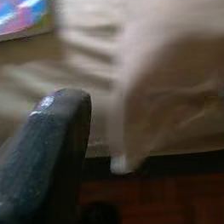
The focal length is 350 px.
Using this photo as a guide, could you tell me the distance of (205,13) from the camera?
0.556 ft

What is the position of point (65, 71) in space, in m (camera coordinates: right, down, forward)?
(-0.038, -0.034, 0.287)

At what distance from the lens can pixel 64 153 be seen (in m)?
0.071

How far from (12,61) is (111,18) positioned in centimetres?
8.9

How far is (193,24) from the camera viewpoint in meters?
0.174

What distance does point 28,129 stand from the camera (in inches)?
2.80

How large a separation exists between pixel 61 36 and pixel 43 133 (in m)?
0.220

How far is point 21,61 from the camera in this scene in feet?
0.947

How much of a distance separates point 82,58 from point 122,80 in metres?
0.068

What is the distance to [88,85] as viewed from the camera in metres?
0.284

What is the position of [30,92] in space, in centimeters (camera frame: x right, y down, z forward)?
(-7.0, -1.8, 30.0)

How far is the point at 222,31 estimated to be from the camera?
0.176 m

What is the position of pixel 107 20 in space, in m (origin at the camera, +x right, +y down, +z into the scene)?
(-0.004, -0.074, 0.270)

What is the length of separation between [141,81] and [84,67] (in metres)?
0.083

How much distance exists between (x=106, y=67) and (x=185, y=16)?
0.109 m

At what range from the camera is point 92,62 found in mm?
278

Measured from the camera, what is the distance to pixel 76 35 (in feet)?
0.906
